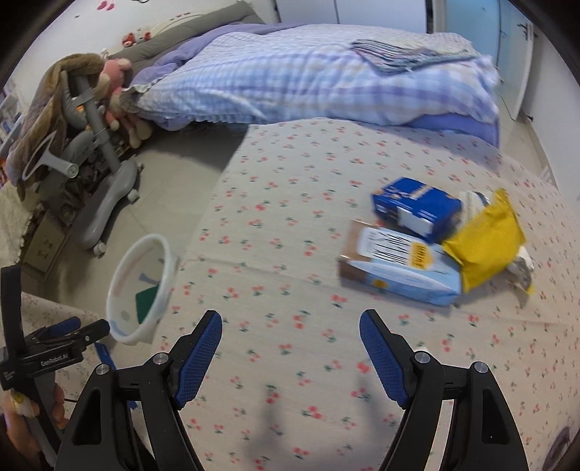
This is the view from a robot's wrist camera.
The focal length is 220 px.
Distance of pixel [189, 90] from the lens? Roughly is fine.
Approximately 0.60m.
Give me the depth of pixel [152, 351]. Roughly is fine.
Approximately 0.23m.
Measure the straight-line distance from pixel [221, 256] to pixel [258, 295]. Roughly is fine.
Approximately 0.07m.
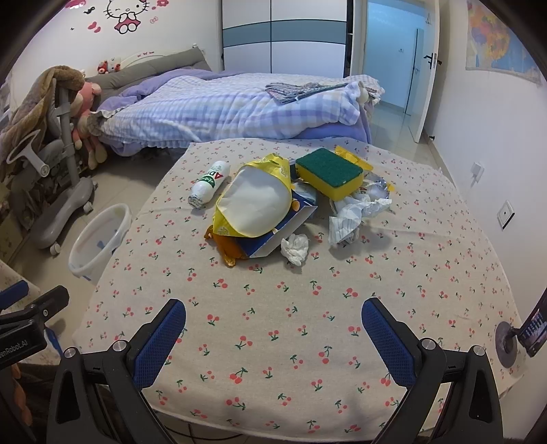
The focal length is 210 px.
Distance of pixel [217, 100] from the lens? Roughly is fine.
Approximately 0.59m.
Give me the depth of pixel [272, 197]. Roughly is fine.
Approximately 0.24m.
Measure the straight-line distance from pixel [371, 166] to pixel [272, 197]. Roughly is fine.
Approximately 0.22m.
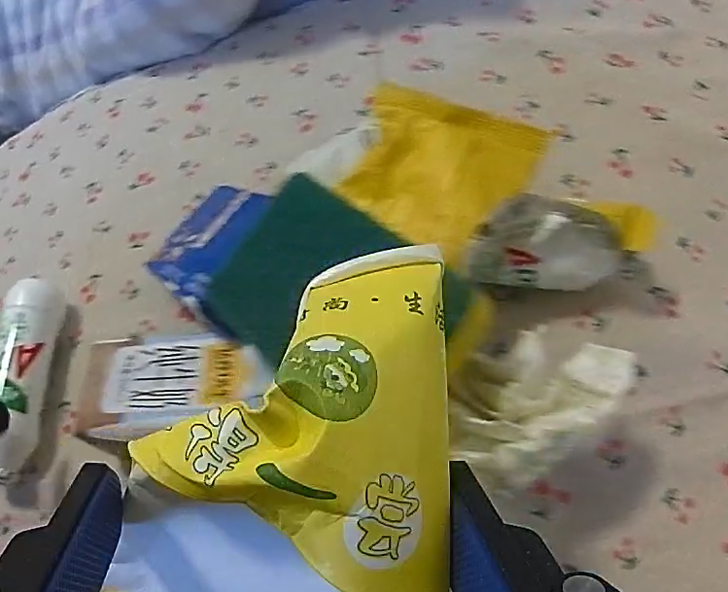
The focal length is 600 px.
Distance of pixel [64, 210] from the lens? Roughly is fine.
Approximately 0.37m.
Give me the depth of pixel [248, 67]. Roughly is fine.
Approximately 0.38m.
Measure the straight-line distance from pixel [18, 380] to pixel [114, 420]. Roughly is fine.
Approximately 0.08m.
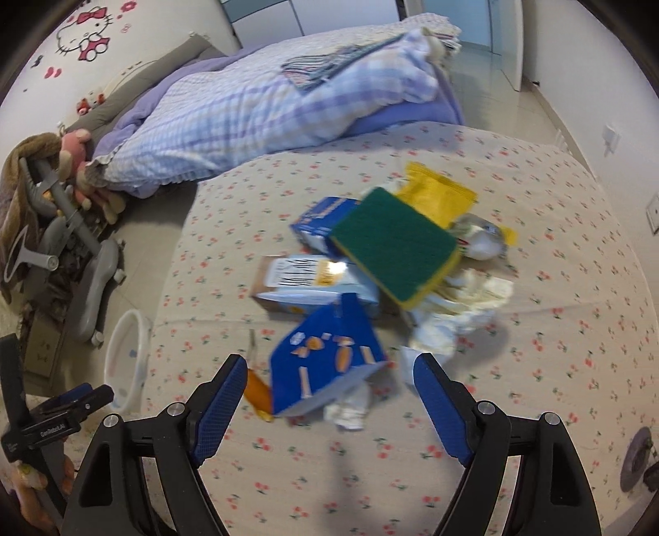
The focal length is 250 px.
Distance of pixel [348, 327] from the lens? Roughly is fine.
Approximately 0.18m.
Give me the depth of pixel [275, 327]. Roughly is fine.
Approximately 0.25m.
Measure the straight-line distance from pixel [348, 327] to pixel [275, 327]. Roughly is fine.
Approximately 0.10m.
